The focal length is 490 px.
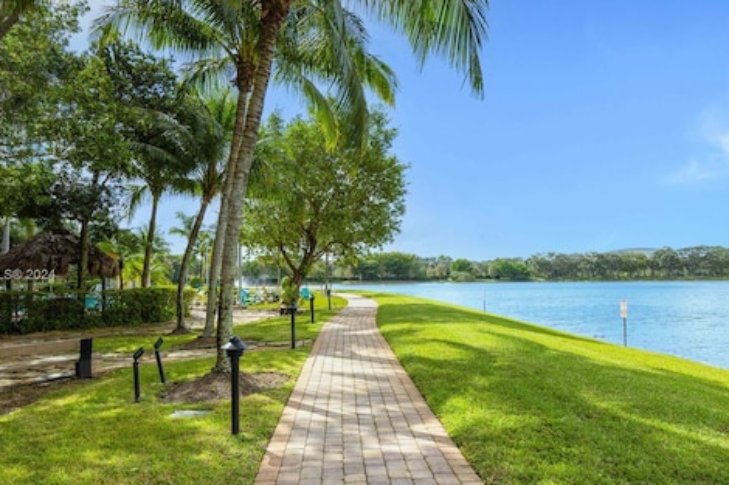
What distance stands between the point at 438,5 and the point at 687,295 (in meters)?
63.4

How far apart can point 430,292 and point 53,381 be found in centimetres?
5888

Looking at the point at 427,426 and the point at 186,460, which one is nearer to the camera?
the point at 186,460

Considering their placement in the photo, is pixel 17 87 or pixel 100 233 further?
pixel 100 233

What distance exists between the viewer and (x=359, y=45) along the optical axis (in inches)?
399

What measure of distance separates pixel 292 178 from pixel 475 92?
1338 cm

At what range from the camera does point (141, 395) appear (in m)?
6.21

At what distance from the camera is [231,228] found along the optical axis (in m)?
6.91

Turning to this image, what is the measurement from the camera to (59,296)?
47.3 ft

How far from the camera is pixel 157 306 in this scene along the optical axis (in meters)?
17.4

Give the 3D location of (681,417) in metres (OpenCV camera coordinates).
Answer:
(3.36, 1.87, 5.14)

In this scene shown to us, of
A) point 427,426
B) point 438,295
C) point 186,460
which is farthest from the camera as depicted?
point 438,295

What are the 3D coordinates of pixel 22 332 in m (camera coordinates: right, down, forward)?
(-9.75, 2.57, 13.54)

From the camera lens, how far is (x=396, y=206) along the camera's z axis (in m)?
23.1

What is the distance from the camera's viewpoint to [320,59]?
31.8ft

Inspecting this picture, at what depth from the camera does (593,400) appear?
5.73 meters

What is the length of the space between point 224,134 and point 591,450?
1462cm

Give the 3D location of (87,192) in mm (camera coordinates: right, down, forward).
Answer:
(-8384, -1477, 14707)

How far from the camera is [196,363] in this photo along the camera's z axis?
8505 mm

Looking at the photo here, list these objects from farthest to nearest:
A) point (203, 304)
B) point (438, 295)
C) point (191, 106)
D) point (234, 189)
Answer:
point (438, 295)
point (203, 304)
point (191, 106)
point (234, 189)

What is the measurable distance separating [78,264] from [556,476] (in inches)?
664

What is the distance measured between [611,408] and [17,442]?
6095 mm

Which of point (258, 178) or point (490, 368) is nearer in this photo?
point (490, 368)
